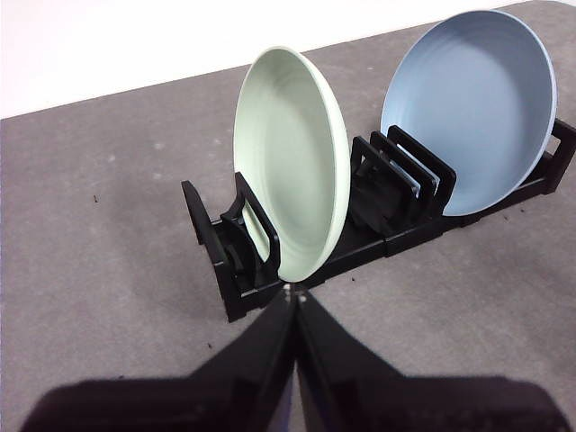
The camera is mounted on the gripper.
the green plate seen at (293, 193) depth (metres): 0.378
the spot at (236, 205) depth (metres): 0.425
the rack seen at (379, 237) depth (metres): 0.408
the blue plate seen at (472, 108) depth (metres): 0.425
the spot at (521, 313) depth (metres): 0.359
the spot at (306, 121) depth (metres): 0.348
